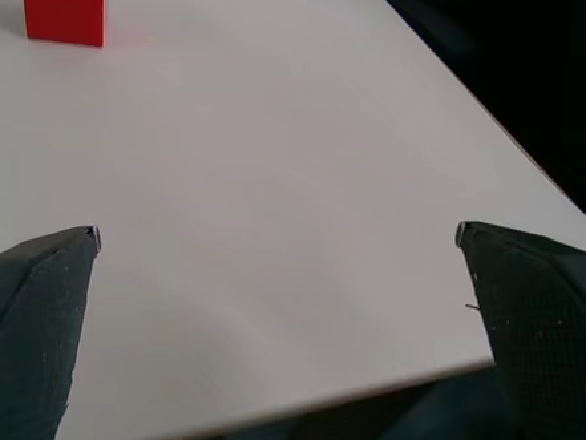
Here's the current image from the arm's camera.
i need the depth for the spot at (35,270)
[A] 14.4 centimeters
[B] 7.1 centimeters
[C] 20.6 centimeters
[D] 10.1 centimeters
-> [B] 7.1 centimeters
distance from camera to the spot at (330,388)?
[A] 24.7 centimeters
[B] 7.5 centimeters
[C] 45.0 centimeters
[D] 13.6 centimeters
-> [D] 13.6 centimeters
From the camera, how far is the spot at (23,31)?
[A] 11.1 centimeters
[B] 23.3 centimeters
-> [B] 23.3 centimeters
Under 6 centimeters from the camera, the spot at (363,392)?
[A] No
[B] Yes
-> [A] No
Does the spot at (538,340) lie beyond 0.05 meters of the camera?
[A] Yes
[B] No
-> [A] Yes
